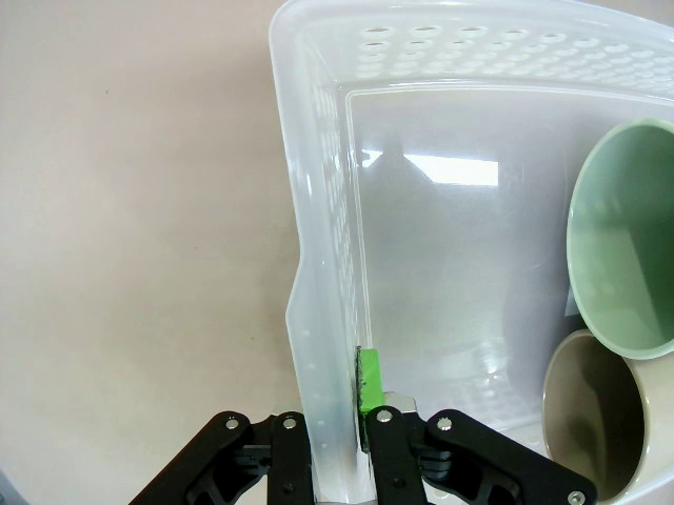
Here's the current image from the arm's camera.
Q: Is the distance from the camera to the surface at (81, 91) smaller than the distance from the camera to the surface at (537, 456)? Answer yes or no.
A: No
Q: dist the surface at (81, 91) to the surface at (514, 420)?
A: Around 297 millimeters
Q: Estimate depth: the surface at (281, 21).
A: Around 80 millimeters
